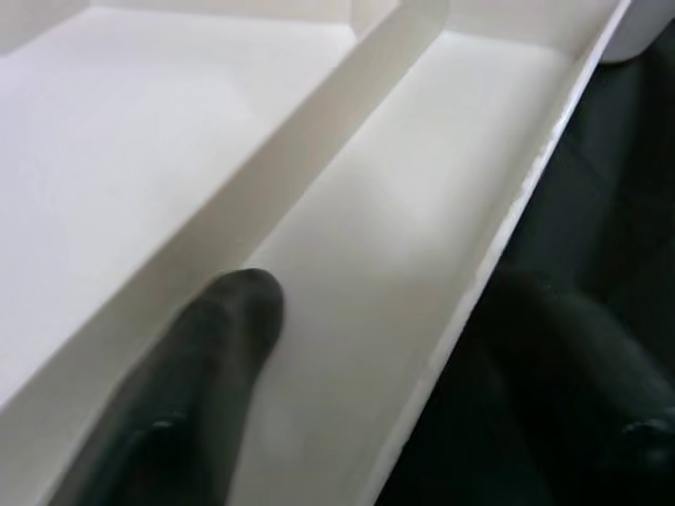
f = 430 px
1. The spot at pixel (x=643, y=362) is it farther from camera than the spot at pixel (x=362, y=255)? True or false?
False
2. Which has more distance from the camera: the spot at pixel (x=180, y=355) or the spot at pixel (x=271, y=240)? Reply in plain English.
That's the spot at pixel (x=271, y=240).
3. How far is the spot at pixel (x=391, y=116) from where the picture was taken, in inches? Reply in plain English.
The camera is 5.9 inches from the spot at pixel (x=391, y=116).
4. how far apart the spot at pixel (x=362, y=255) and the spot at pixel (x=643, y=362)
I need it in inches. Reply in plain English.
They're about 2.8 inches apart.
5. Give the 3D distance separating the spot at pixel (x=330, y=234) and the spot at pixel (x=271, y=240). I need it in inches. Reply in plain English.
Best guess: 0.7 inches.
